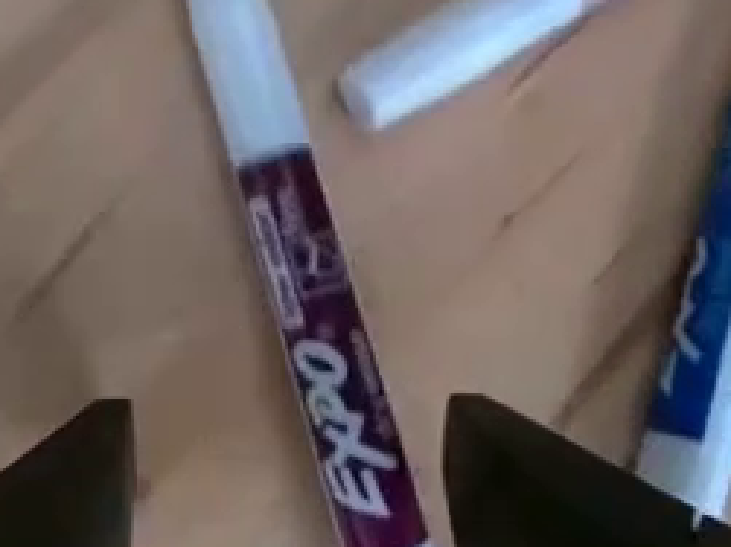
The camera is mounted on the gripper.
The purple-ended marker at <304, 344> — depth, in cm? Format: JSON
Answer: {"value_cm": 11.3}
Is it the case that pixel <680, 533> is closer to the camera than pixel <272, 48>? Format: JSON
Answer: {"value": true}
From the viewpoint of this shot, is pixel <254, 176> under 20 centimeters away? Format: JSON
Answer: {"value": true}
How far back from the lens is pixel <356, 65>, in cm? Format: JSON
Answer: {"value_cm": 12.3}
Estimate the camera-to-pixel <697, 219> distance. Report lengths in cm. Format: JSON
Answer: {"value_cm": 14.2}
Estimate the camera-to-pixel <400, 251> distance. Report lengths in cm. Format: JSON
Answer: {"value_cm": 12.8}
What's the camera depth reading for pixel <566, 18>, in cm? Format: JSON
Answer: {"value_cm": 13.2}
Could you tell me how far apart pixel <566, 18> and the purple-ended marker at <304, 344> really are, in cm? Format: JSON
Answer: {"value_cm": 5.7}
